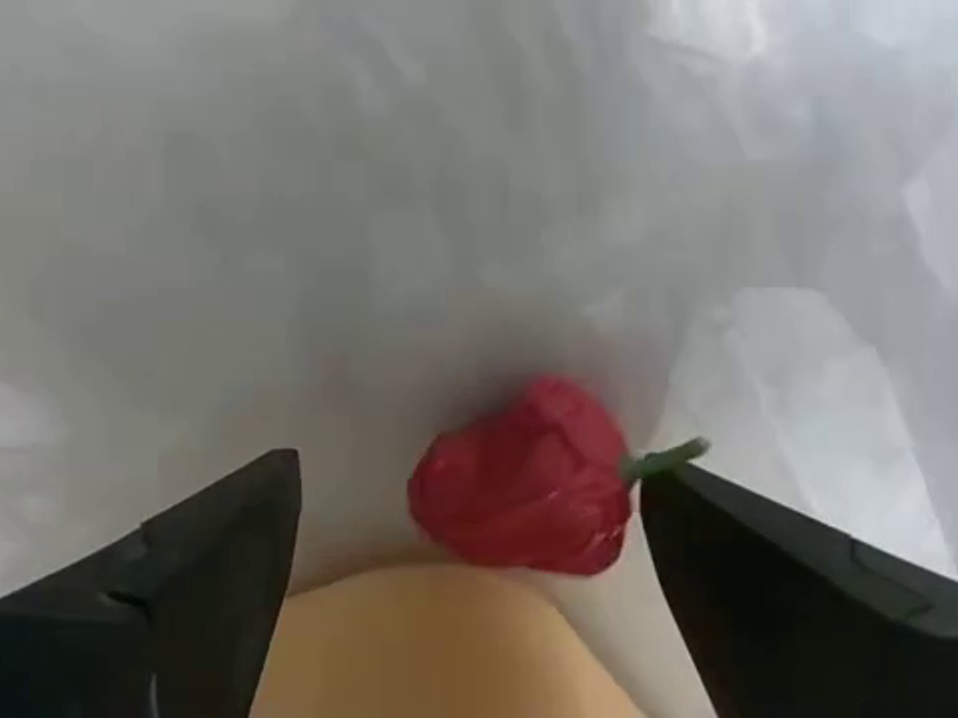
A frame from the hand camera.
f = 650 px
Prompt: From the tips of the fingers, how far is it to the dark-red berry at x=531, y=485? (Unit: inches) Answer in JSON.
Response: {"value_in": 0.4}

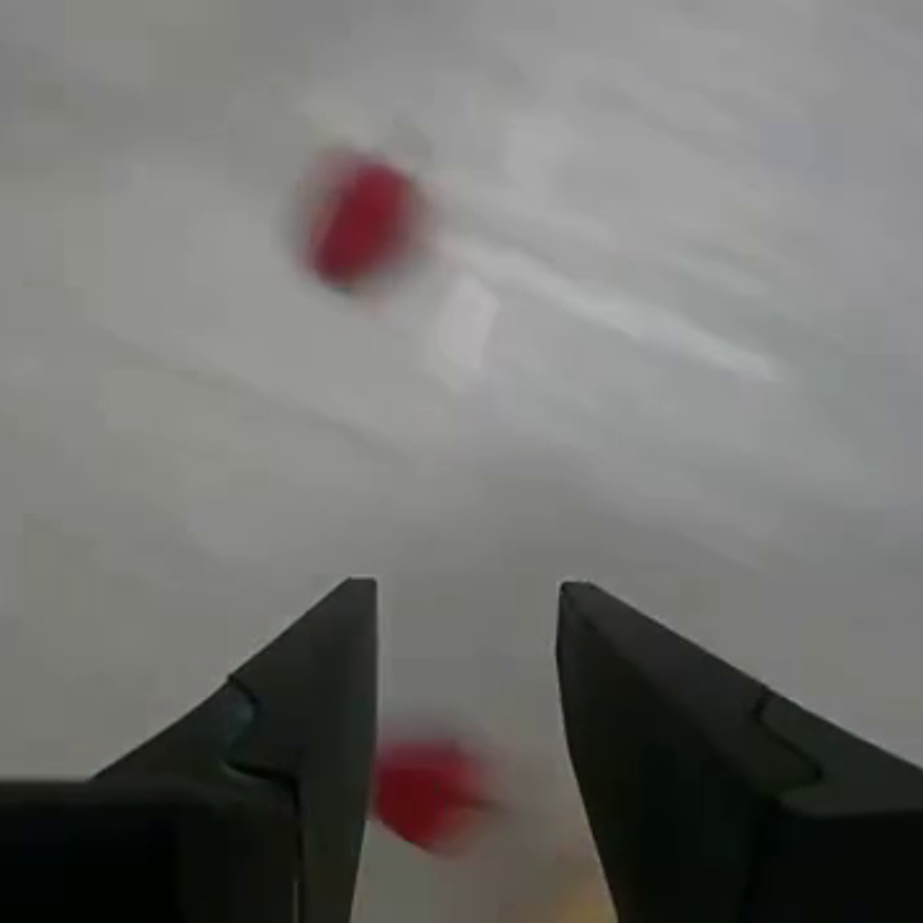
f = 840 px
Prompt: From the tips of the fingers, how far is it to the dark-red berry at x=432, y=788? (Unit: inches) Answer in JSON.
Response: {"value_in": 6.5}

